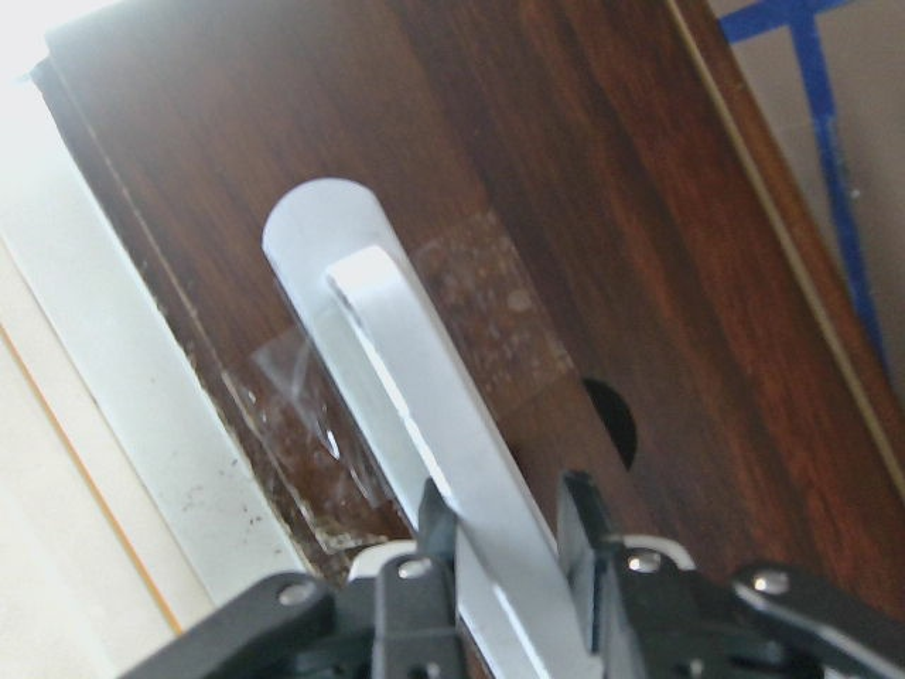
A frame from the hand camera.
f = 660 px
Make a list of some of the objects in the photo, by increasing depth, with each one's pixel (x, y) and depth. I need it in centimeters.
- clear tape: [474, 275], 17.5 cm
- blue tape: [826, 105], 20.5 cm
- brown wooden drawer: [721, 388], 22.4 cm

